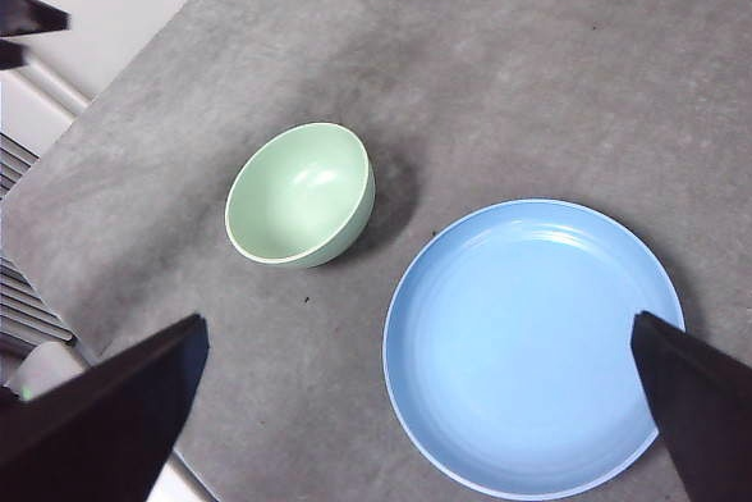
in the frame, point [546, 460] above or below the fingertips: Below
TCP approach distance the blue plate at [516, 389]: 207 mm
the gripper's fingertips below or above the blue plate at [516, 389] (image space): Above
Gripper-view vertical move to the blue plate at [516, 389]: Down
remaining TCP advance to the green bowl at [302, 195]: 402 mm
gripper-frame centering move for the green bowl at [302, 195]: Left: 110 mm, down: 127 mm
